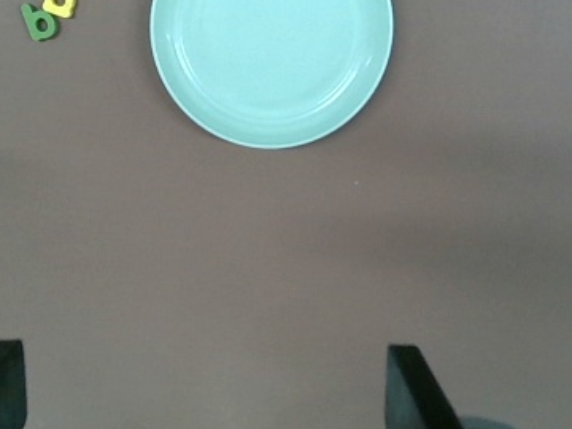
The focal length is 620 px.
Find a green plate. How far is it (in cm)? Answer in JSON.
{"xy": [270, 24], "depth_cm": 51.6}
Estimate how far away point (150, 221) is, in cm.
57.3
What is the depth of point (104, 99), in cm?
54.6
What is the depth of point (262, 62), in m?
0.53
